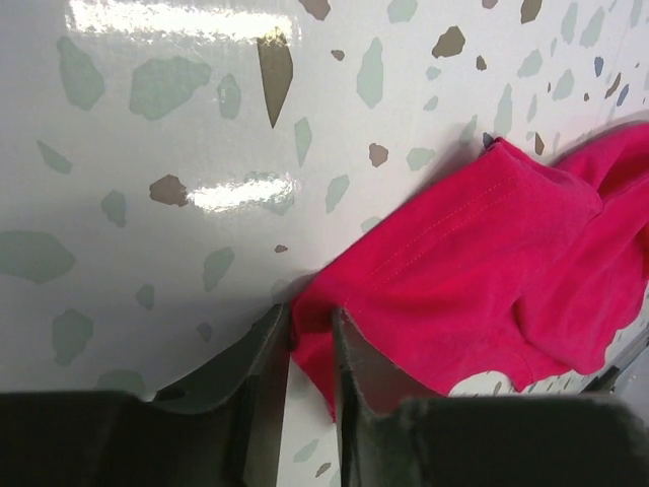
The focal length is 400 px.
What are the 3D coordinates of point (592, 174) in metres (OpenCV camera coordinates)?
(0.168, -0.047, 0.251)

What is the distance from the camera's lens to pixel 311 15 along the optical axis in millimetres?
115

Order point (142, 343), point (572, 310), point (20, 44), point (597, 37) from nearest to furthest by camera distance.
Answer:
point (20, 44) < point (142, 343) < point (597, 37) < point (572, 310)

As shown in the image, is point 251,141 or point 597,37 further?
point 597,37

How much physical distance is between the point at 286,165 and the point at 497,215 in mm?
104

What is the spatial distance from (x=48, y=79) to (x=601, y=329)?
47.6cm

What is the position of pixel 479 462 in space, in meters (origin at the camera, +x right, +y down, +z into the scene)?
(0.012, 0.018, 0.032)

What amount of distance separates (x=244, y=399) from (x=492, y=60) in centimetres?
17.4

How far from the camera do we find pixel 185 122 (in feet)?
0.34

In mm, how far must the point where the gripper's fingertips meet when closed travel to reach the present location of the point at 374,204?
51

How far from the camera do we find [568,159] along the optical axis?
24.5 centimetres

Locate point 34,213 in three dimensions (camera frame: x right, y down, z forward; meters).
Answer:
(-0.070, -0.008, 0.092)

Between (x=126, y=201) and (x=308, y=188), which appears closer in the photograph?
(x=126, y=201)

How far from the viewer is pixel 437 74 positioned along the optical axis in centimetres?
15.5

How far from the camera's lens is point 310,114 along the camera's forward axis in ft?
0.42

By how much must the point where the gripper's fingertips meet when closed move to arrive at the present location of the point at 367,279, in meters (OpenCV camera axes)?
(0.024, -0.010, 0.022)

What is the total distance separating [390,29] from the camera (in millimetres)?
134

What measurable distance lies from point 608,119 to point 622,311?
0.831ft

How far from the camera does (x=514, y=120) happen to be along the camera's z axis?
20.0 centimetres

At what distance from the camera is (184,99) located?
103 mm

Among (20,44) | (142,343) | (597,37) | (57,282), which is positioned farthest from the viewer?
(597,37)

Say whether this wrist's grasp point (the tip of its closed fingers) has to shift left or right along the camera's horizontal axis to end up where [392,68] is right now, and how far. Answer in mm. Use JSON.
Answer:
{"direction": "right", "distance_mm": 30}

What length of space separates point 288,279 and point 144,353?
54mm

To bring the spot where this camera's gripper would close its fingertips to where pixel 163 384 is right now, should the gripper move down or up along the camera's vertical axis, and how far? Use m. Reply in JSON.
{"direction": "down", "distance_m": 0.021}

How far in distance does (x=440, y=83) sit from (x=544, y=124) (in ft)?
0.32

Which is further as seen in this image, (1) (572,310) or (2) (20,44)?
(1) (572,310)

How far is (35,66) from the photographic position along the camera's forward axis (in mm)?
83
